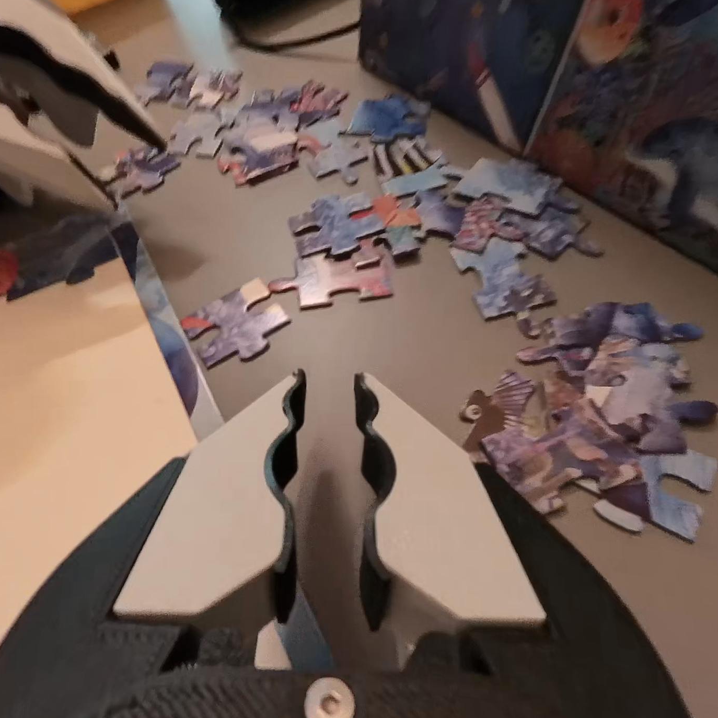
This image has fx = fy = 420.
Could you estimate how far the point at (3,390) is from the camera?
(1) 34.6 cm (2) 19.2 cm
(2)

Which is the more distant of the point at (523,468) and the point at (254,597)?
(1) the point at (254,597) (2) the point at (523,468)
(2)

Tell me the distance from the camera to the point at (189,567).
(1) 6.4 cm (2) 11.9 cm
(1)

